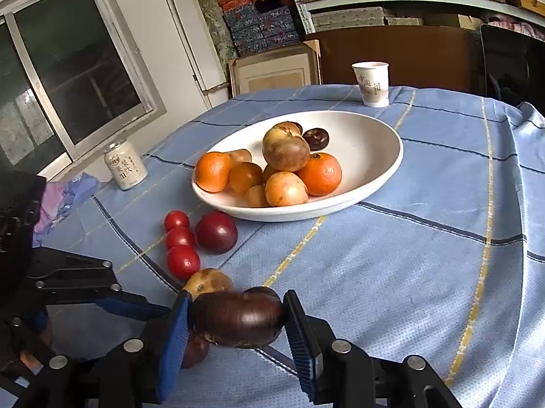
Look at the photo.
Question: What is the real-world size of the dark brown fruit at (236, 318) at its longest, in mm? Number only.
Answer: 40

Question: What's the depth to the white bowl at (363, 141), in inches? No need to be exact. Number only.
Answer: 12

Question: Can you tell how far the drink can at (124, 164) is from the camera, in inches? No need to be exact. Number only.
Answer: 18

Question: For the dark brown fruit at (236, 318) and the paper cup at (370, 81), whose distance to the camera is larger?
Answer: paper cup

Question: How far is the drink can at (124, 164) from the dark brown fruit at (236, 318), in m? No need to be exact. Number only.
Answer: 0.44

